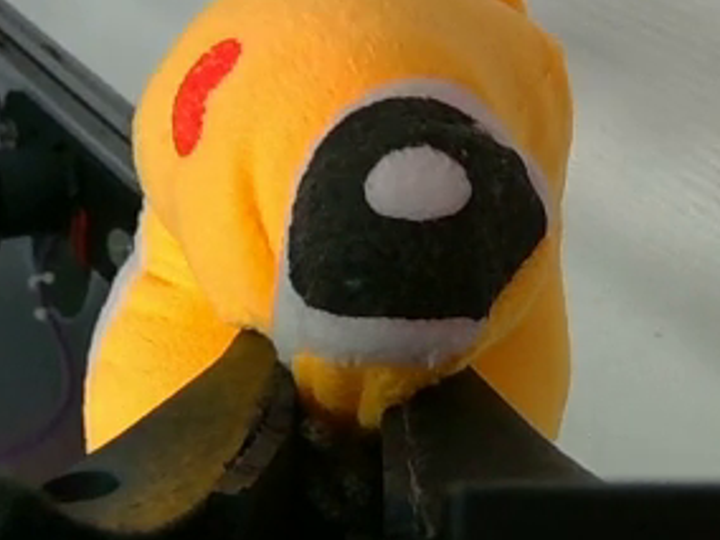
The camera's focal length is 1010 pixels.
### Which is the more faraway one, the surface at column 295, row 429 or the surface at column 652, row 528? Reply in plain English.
That's the surface at column 295, row 429.

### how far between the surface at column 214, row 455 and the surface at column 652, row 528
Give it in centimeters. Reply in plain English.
Approximately 5.4 cm.

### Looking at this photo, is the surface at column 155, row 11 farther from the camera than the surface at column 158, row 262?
yes

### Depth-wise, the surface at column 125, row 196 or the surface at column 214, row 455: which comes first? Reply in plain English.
The surface at column 214, row 455 is nearer.

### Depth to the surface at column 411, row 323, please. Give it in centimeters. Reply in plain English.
9.7 cm or so.

